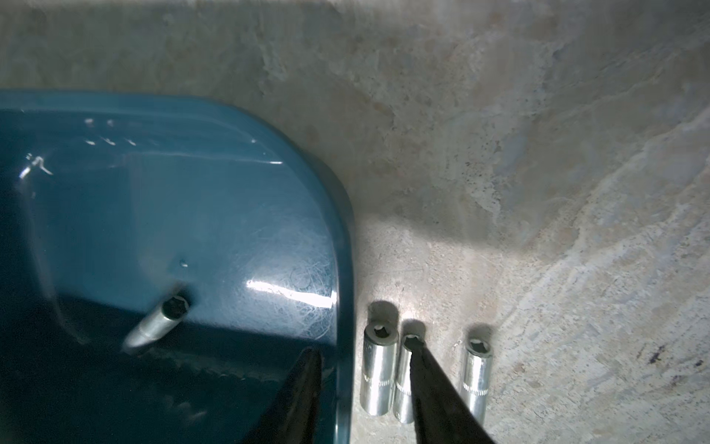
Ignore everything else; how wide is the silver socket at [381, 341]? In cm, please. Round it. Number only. 2
